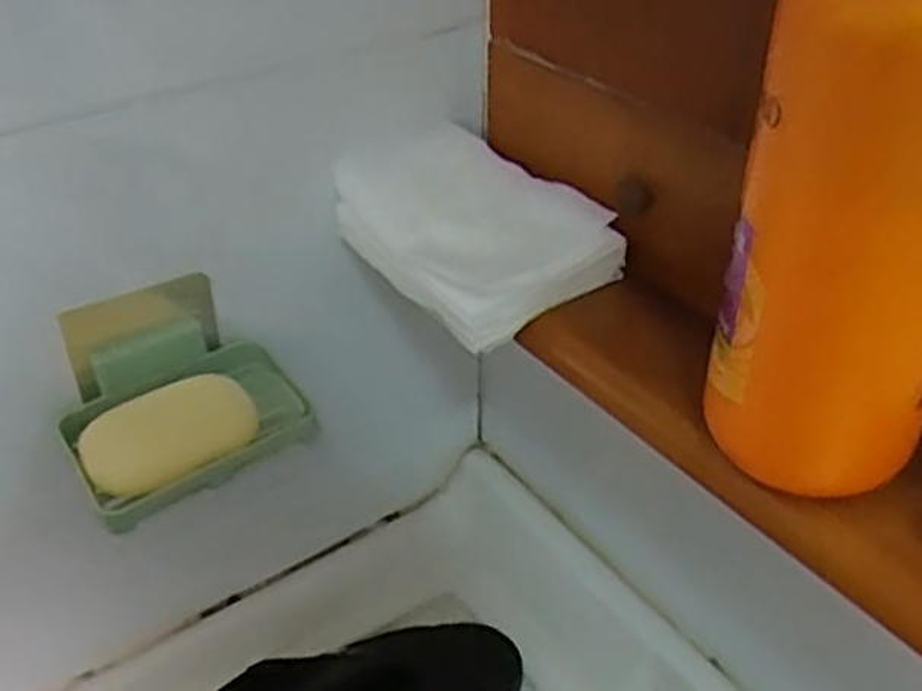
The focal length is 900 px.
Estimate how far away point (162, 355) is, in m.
0.480
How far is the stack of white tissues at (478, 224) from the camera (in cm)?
51.5
